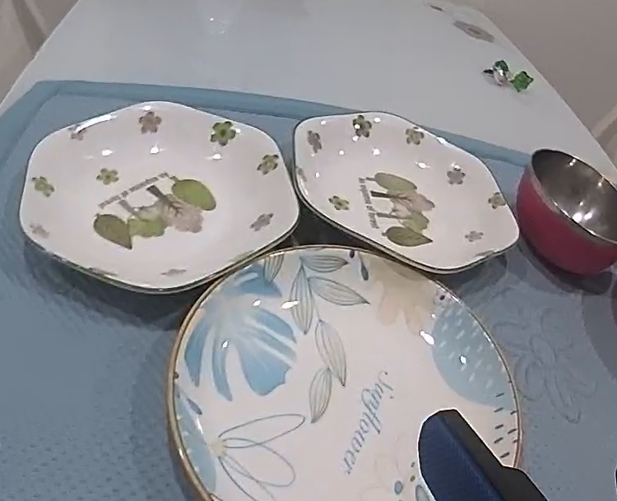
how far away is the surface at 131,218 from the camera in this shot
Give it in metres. 0.331m
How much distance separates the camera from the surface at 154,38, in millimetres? 567mm
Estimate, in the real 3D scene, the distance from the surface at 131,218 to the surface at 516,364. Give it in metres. 0.288m
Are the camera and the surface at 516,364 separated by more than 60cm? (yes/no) No
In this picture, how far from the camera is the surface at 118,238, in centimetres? 31.6cm
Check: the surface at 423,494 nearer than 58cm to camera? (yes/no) Yes
